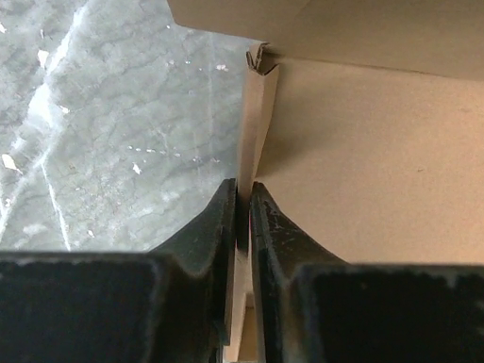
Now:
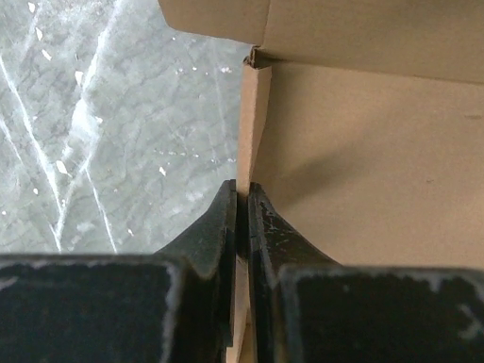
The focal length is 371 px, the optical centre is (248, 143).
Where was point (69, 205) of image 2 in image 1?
[15, 204]
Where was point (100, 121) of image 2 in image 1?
[66, 111]
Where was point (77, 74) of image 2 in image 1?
[41, 53]
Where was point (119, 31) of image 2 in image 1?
[102, 10]
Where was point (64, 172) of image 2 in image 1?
[12, 167]
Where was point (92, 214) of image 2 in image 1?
[45, 215]
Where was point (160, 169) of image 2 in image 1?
[135, 167]
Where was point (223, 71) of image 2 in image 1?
[218, 68]
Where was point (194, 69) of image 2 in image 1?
[187, 63]
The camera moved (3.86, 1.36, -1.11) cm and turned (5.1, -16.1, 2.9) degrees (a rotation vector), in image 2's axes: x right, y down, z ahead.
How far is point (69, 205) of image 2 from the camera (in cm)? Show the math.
Match in image 1: (15, 204)
Lens distortion: small
Corrected for the turn = (15, 204) rotated by (-5.1, 16.1, -2.9) degrees = (142, 237)
Shift in x = 142 - 69 = 73 px
Pixels from centre = 142 - 248 = -106 px
Depth = (focal length * move right - pixels from centre * move ahead) / shift = (371 * 3.86 - (-106) * (-1.11)) / 73 = (1432.06 - 117.66) / 73 = 1314.4 / 73 = 18.0 cm
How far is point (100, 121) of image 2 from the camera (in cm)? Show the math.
Match in image 1: (66, 111)
Lens distortion: small
Corrected for the turn = (66, 111) rotated by (-5.1, 16.1, -2.9) degrees = (182, 152)
Shift in x = 182 - 100 = 82 px
Pixels from centre = 182 - 248 = -66 px
Depth = (focal length * move right - pixels from centre * move ahead) / shift = (371 * 3.86 - (-66) * (-1.11)) / 82 = (1432.06 - 73.26) / 82 = 1358.8 / 82 = 16.6 cm
